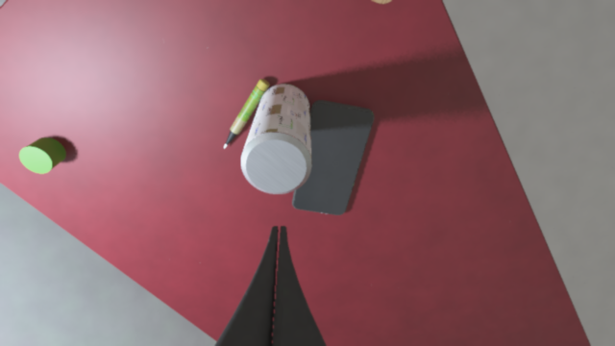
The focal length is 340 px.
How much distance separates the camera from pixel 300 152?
0.796ft

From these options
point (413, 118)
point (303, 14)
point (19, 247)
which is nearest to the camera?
point (303, 14)

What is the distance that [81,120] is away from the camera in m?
0.37

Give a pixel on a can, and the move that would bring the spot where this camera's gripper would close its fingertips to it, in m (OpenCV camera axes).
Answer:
(279, 141), offset (-0.006, -0.050, 0.072)

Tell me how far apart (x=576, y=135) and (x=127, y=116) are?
153.8cm

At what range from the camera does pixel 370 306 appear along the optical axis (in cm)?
53.0

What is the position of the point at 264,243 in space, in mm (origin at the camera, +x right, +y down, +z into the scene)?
(-59, 97, 462)

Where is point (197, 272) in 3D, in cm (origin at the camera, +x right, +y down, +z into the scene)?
(-16.0, 14.5, 48.9)

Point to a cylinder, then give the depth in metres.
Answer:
[42,155], 0.363 metres

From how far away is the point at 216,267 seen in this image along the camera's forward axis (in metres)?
0.48

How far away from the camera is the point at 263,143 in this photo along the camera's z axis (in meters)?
0.24

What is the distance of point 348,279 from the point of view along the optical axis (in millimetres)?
499

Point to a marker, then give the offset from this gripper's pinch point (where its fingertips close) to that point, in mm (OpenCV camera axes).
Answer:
[247,110], offset (-49, -94, 188)

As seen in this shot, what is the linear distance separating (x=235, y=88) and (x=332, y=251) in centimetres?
25.5

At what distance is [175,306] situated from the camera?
0.53 m

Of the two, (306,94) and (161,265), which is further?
(161,265)

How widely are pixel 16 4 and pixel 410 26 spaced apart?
37.1cm

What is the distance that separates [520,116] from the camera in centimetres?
124.9

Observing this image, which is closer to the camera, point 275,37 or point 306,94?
point 275,37

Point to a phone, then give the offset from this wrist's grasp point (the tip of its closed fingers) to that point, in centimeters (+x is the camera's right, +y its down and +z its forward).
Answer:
(333, 156), offset (4.4, -4.7, 22.0)

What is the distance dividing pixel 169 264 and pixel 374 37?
1.320 ft
